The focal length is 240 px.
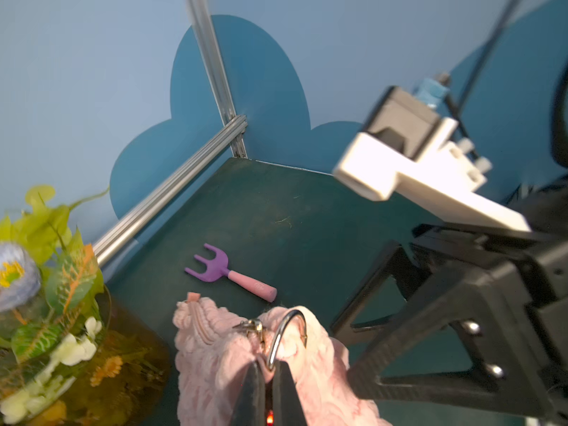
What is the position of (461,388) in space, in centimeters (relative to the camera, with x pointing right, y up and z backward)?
(7.8, -7.2, -10.4)

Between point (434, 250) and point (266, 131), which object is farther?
point (266, 131)

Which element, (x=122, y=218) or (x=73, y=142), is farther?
(x=122, y=218)

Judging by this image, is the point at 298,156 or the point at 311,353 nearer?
the point at 311,353

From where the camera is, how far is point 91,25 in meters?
0.41

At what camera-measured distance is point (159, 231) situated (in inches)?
22.07

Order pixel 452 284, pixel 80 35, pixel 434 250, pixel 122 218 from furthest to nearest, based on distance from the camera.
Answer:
pixel 122 218 > pixel 80 35 > pixel 434 250 > pixel 452 284

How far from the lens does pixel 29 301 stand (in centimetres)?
19.4

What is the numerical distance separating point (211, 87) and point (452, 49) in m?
0.52

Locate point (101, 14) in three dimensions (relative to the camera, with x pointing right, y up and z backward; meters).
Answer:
(-0.311, 0.314, -0.414)

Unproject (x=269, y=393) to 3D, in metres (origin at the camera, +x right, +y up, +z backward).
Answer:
(-0.005, -0.061, -0.081)

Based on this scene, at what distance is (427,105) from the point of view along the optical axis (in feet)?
0.40

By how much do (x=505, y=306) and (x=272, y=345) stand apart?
3.73 inches

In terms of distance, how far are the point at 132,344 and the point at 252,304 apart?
0.19 metres

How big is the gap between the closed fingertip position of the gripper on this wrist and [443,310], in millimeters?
78

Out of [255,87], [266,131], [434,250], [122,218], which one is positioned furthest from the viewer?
[266,131]

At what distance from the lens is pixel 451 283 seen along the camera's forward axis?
0.347ft

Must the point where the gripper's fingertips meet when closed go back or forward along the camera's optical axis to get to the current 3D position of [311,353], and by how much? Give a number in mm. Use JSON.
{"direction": "forward", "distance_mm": 28}

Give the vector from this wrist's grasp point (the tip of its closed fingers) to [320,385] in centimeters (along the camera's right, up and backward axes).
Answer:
(2.3, -2.5, -2.6)

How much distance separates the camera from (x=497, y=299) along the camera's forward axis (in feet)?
0.32

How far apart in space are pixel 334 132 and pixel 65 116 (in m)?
0.54

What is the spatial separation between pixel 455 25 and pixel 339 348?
1.642ft

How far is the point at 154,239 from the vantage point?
546 millimetres

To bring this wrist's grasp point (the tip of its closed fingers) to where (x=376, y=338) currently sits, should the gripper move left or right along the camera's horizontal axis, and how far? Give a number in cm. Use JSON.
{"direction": "right", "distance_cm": 5.3}

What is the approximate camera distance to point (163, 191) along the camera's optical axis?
53.8 centimetres

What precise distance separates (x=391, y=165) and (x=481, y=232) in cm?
5.6

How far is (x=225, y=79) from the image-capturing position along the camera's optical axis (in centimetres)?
64.3
